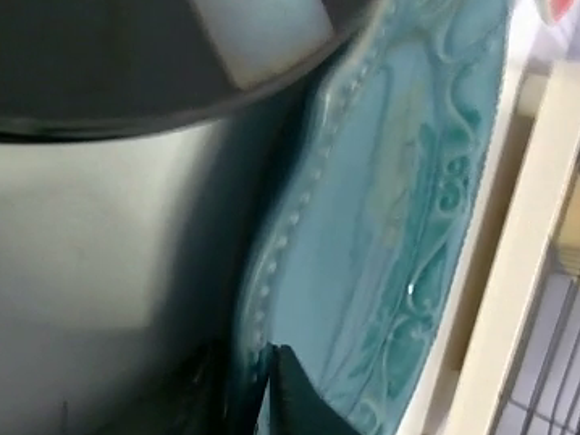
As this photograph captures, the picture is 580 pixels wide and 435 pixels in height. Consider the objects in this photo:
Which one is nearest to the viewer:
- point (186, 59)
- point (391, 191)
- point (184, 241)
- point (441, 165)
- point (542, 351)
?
point (186, 59)

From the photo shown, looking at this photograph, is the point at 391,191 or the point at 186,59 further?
the point at 391,191

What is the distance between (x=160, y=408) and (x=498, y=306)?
0.44 meters

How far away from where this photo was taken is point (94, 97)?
0.06 metres

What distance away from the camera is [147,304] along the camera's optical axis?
11.9cm

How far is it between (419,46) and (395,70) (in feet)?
0.04

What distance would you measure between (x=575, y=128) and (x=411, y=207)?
271 mm

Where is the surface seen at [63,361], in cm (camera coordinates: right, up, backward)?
(-3.7, -2.4, -10.1)

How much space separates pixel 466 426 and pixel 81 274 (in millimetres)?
480

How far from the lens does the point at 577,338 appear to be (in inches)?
30.85

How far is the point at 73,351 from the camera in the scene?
0.337 feet

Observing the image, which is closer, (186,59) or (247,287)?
(186,59)

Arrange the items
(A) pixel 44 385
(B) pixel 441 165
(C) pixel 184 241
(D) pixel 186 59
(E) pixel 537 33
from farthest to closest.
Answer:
1. (E) pixel 537 33
2. (B) pixel 441 165
3. (C) pixel 184 241
4. (A) pixel 44 385
5. (D) pixel 186 59

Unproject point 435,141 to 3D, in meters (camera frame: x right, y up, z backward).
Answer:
(0.053, 0.027, -0.238)

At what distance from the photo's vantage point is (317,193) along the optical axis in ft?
0.55

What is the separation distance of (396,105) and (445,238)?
8.5 cm

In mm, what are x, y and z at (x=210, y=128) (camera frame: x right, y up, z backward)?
(-15, 17, -123)

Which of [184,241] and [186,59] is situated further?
[184,241]

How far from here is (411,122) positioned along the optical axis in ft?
0.70

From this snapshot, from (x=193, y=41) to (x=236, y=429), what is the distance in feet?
0.28

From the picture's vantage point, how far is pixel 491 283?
0.49m

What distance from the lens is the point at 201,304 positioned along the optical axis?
0.14 m

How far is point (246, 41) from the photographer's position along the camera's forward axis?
0.08 meters
